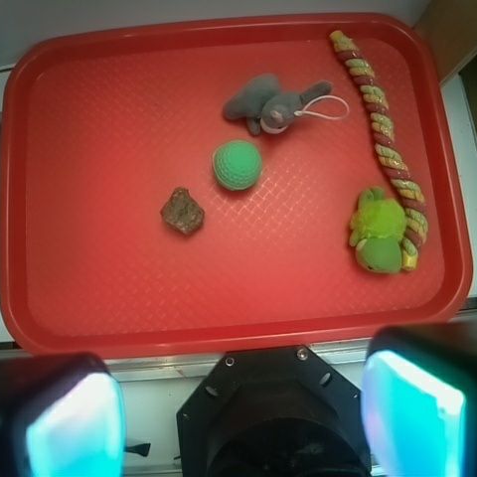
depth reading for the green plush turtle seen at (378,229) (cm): 26.5
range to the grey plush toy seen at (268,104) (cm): 26.8
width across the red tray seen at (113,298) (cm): 41.5
